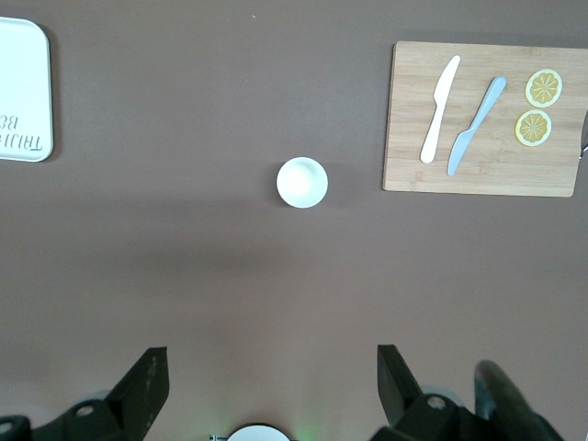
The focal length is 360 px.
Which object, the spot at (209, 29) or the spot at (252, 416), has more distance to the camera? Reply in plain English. Between the spot at (209, 29) and the spot at (252, 416), the greater distance from the camera belongs to the spot at (252, 416).
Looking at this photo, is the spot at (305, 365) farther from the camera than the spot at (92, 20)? yes
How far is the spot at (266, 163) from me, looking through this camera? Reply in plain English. Measured from the camera, the spot at (266, 163) is 0.608 meters away.
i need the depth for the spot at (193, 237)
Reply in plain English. The distance from the camera to the spot at (193, 237) is 0.632 meters.
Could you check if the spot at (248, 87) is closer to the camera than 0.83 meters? yes
